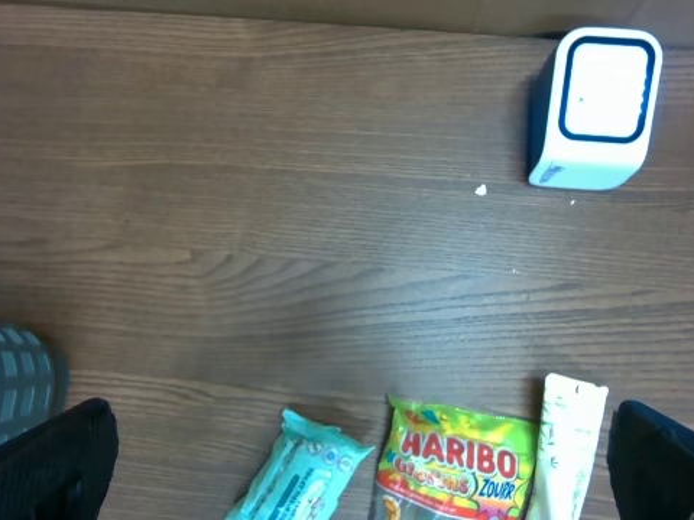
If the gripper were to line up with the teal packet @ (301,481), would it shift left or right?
left

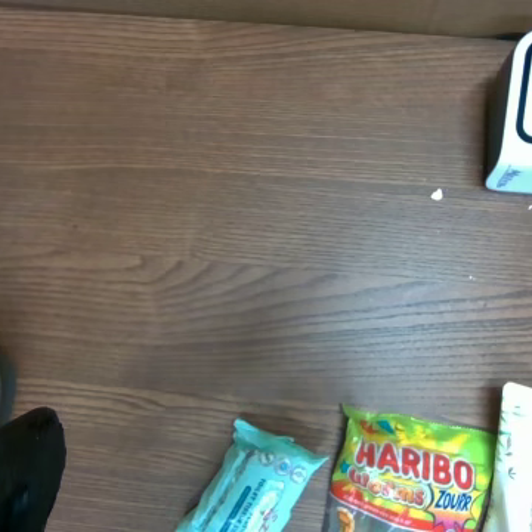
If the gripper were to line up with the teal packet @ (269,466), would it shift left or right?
left

